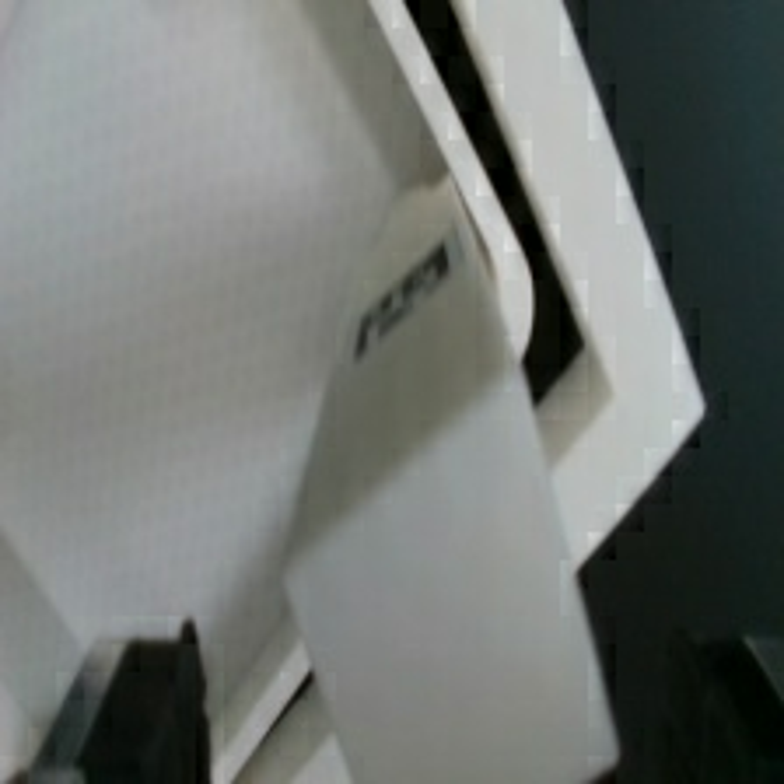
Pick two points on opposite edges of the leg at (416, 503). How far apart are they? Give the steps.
Physical size ≈ 3.0 cm
Opposite edges: (297, 533), (545, 471)
Size in the image = √((545 − 297)² + (533 − 471)²) = 256 px
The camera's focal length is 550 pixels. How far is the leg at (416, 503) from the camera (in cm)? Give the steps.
Depth = focal length × physical size / size in the image = 550 × 3.0 / 256 = 6.4 cm
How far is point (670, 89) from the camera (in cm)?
17.8
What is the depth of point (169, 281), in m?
0.190
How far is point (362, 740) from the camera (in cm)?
6.8
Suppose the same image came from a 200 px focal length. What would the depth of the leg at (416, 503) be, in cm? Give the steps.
Depth = focal length × physical size / size in the image = 200 × 3.0 / 256 = 2.3 cm
